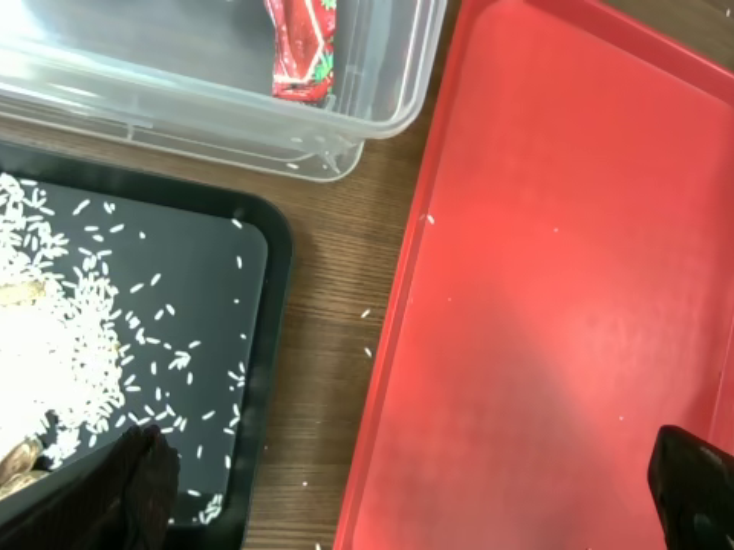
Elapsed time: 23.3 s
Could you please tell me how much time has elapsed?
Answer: The elapsed time is 23.3 seconds.
What's the straight distance from the red wrapper at pixel column 302, row 48 over to the black tray at pixel column 268, row 307 (centimetres)?
Answer: 13.8cm.
what depth is point column 378, row 207 at
(Unit: centimetres)
Answer: 29.4cm.
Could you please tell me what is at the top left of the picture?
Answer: It is a clear plastic container with a red packet inside.
Give the depth of the black tray at pixel column 268, row 307 relative to the camera. (Unit: centimetres)
Answer: 27.4cm.
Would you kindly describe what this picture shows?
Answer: A black tray with scattered white grains, a clear plastic container holding a red packet, and a large red tray sit on a brown wood-grain surface, with dark gripper parts at the lower edges.
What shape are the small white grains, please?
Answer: Small, thin and elongated
